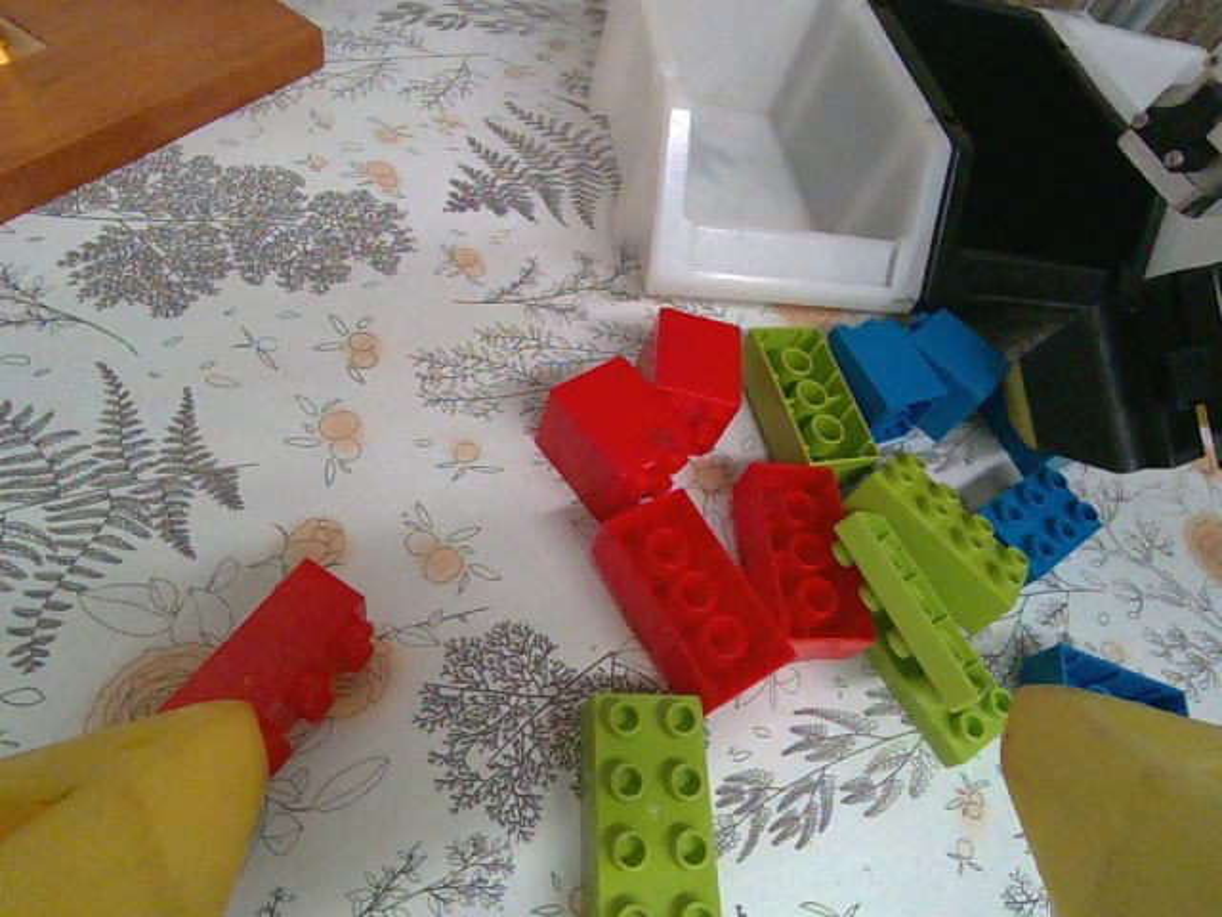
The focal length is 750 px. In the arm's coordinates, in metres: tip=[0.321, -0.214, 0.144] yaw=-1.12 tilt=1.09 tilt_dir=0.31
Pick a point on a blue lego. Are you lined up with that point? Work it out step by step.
Blue lego: at (1062, 663)
Going straight down, the gripper lands at: (503, 864)
Error right in the image ≈ 0.176 m
Error up in the image ≈ 0.058 m
Image right, in the arm's axes = (cos(yaw), sin(yaw)) = (cos(-1.12), sin(-1.12)) = (0.436, -0.900)
Image up, in the arm's axes = (-sin(yaw), cos(yaw)) = (0.900, 0.436)
Move = error right × image right + error up × image up = 0.176 × (0.436, -0.900) + 0.058 × (0.900, 0.436) = (0.129, -0.133) m
Target = tip + move = (0.321, -0.214) + (0.129, -0.133) = (0.450, -0.347) m
Distance to move = √(0.129² + (-0.133)²) = 0.185 m
Lined up (within 0.02 m)? 0.185 ≥ 0.02, so no
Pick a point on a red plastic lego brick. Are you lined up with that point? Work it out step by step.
Red plastic lego brick: at (715, 640)
Going straight down, the gripper lands at: (503, 864)
Error right in the image ≈ 0.056 m
Error up in the image ≈ 0.058 m
Image right, in the arm's axes = (cos(yaw), sin(yaw)) = (cos(-1.12), sin(-1.12)) = (0.436, -0.900)
Image up, in the arm's axes = (-sin(yaw), cos(yaw)) = (0.900, 0.436)
Move = error right × image right + error up × image up = 0.056 × (0.436, -0.900) + 0.058 × (0.900, 0.436) = (0.077, -0.025) m
Target = tip + move = (0.321, -0.214) + (0.077, -0.025) = (0.398, -0.239) m
Distance to move = √(0.077² + (-0.025)²) = 0.081 m
Lined up (within 0.02 m)? 0.081 ≥ 0.02, so no
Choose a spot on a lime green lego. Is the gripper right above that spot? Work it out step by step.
Lime green lego: at (804, 405)
Going straight down, the gripper lands at: (503, 864)
Error right in the image ≈ 0.096 m
Error up in the image ≈ 0.151 m
Image right, in the arm's axes = (cos(yaw), sin(yaw)) = (cos(-1.12), sin(-1.12)) = (0.436, -0.900)
Image up, in the arm's axes = (-sin(yaw), cos(yaw)) = (0.900, 0.436)
Move = error right × image right + error up × image up = 0.096 × (0.436, -0.900) + 0.151 × (0.900, 0.436) = (0.178, -0.021) m
Target = tip + move = (0.321, -0.214) + (0.178, -0.021) = (0.499, -0.235) m
Distance to move = √(0.178² + (-0.021)²) = 0.179 m
Lined up (within 0.02 m)? 0.179 ≥ 0.02, so no
